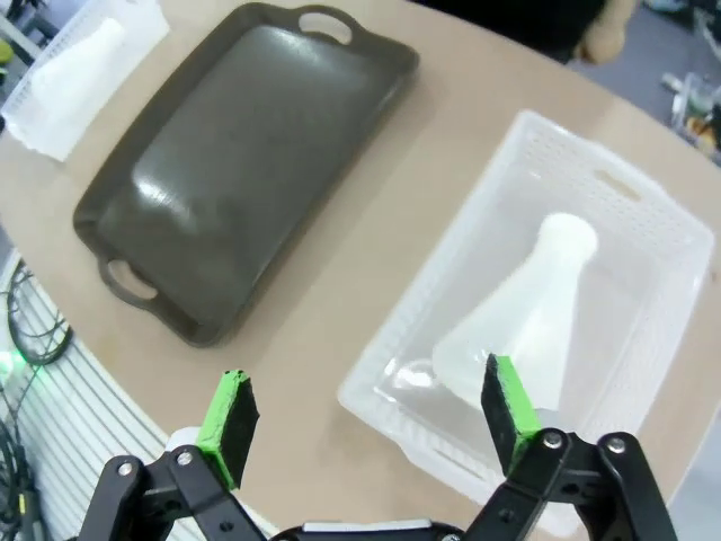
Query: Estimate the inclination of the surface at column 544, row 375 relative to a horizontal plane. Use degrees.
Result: 20
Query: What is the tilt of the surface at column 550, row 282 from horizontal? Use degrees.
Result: 20
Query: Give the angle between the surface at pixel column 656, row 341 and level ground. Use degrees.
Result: 89
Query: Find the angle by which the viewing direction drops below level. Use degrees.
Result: 74
